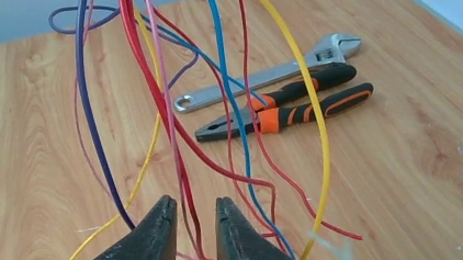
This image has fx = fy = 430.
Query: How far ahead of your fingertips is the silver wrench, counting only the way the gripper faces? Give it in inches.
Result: 13.8 inches
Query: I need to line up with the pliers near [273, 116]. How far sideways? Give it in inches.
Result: 3.3 inches to the right
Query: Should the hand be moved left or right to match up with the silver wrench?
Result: right
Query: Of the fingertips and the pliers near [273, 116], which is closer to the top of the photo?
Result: the pliers near [273, 116]
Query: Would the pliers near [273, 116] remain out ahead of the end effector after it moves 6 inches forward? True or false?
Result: true
